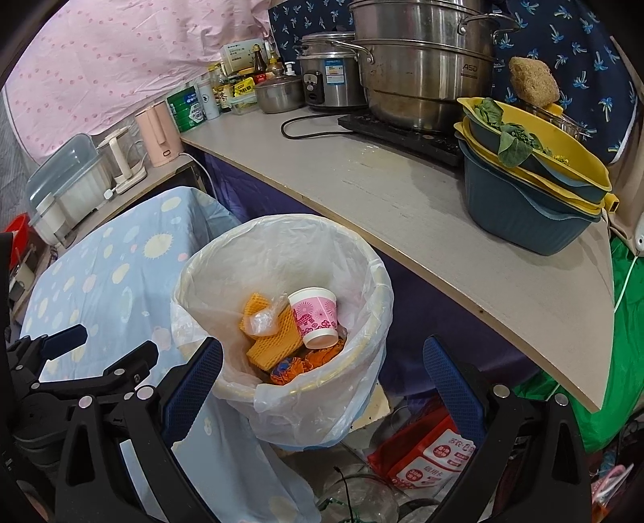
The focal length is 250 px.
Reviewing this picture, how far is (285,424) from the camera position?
8.07 inches

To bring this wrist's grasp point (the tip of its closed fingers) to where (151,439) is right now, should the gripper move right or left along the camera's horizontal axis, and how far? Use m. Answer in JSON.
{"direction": "left", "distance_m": 0.048}

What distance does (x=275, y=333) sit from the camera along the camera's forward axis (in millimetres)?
390

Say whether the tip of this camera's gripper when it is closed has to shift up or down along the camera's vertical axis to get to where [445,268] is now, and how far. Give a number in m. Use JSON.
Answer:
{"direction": "up", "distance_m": 0.038}

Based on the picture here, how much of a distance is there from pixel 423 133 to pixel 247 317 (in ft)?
1.457

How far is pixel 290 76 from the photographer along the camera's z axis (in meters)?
0.628

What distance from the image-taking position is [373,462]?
0.622 meters

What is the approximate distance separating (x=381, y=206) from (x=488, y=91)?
12.94 inches

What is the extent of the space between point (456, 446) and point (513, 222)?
1.862 ft

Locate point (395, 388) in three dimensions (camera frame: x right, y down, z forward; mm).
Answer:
(223, 369, 694)

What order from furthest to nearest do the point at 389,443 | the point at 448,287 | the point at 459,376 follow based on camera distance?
the point at 389,443
the point at 448,287
the point at 459,376

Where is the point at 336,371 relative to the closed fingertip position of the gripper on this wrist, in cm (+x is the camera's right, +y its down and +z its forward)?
(1.0, 5.0, 7.1)

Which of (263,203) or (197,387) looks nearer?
(197,387)

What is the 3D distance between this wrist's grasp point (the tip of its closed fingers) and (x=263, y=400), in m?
0.101

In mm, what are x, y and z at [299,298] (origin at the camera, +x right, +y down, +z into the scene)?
(-38, 43, 383)

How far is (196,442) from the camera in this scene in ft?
0.611

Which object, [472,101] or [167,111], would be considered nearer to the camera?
[472,101]

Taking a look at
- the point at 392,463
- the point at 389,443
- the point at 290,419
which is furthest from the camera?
the point at 389,443

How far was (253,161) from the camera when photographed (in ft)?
1.483

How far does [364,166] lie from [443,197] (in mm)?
143

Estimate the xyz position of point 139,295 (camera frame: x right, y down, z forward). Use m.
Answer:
(-0.287, 0.039, 0.308)

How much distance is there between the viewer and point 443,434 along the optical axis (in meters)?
0.487

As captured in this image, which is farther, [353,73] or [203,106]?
[203,106]

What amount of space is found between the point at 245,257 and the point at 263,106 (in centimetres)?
62.9

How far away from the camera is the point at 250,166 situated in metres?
0.440

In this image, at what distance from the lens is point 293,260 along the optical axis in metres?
0.395

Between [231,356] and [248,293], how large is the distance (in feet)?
0.371
